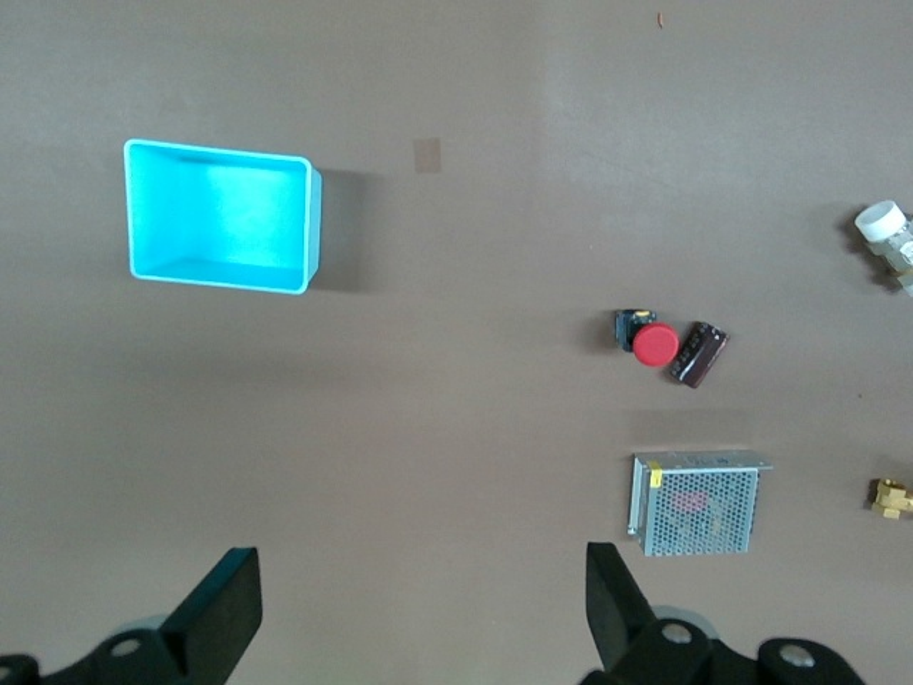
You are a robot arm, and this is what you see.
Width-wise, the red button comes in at 4 centimeters.
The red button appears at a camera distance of 47 centimeters.
